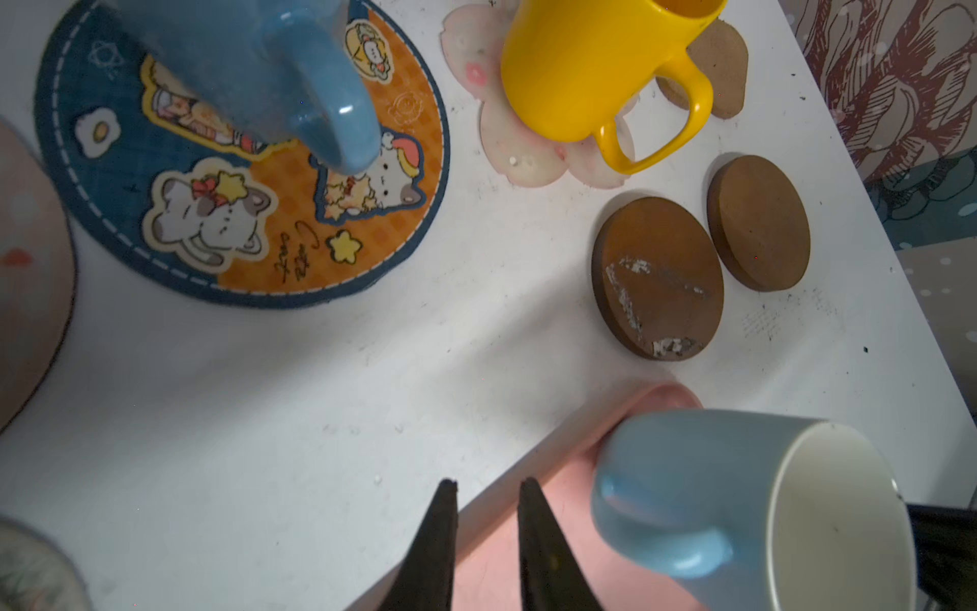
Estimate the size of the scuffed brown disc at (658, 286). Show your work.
Actual span ≈ 10.6 cm
Edge pixels: (634, 201), (680, 359)
Apparent span = √((680 - 634)² + (359 - 201)²) = 165 px
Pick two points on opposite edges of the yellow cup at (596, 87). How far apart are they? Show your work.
Actual span ≈ 11.0 cm
Edge pixels: (504, 87), (711, 87)
Apparent span = 711 - 504 = 207 px
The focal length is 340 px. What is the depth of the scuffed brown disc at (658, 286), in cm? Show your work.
Distance from the camera = focal length × actual span / apparent span = 340 × 10.6 / 165 = 21.8 cm
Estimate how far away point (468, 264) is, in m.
0.20
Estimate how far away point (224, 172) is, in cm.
16.5
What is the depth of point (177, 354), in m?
0.15
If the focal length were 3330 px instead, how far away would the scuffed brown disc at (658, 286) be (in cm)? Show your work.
Distance from the camera = focal length × actual span / apparent span = 3330 × 10.6 / 165 = 213.9 cm
